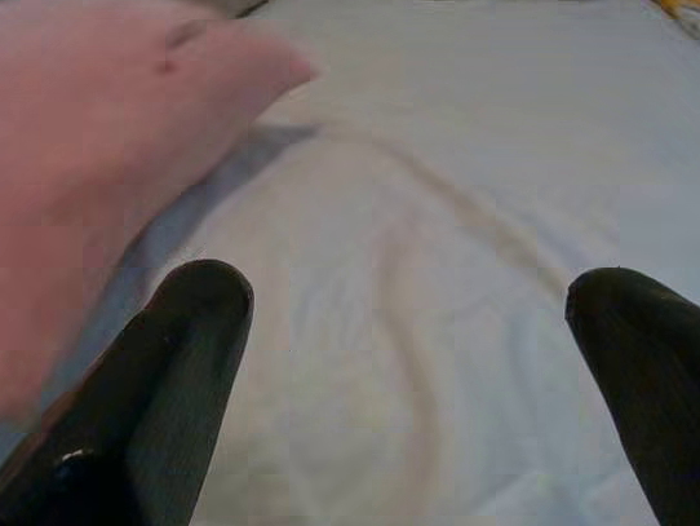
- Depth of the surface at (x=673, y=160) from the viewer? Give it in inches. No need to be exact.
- 20 in
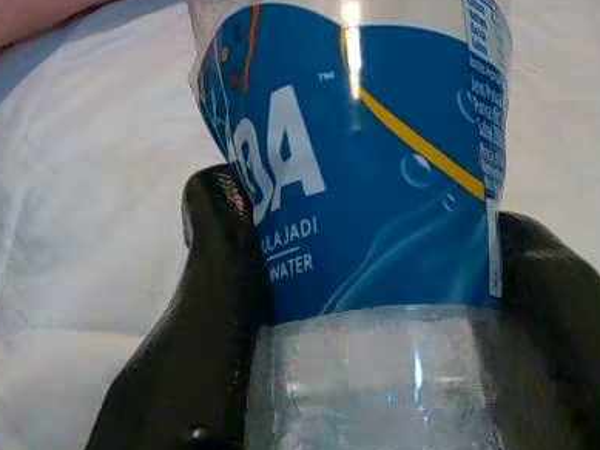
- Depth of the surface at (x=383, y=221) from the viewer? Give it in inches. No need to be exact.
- 3 in
